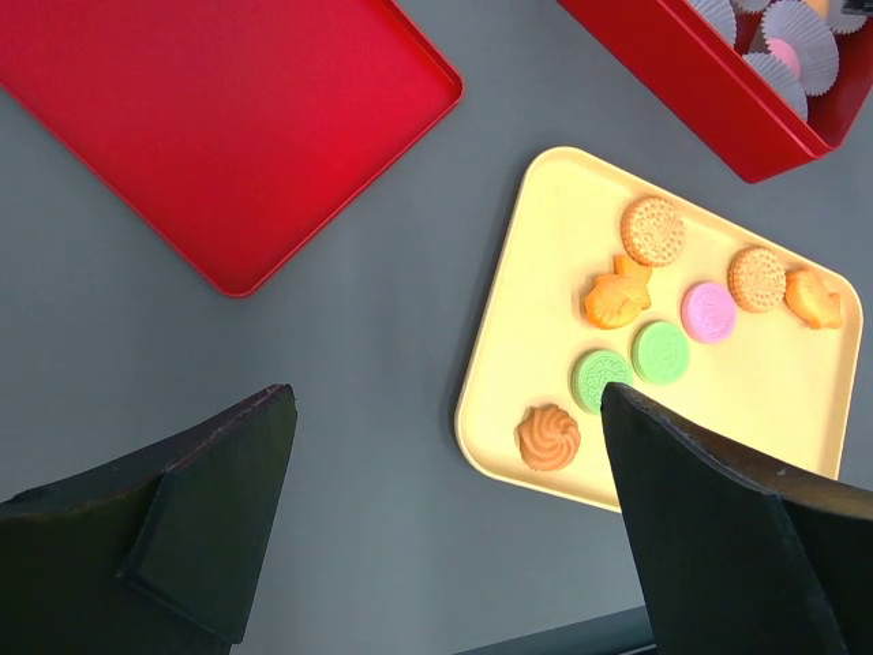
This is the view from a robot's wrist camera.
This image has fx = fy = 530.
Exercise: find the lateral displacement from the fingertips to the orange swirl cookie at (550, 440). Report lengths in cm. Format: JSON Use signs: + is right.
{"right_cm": 6.5}
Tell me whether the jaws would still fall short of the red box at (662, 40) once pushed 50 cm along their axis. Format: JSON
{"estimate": false}
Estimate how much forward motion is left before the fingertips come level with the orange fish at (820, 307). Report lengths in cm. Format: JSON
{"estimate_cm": 19.1}
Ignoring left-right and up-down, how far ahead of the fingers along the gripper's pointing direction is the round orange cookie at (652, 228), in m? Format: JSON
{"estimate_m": 0.209}
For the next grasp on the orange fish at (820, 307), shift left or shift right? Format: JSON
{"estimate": "right"}
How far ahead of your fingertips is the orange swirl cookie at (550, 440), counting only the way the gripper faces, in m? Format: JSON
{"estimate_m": 0.080}
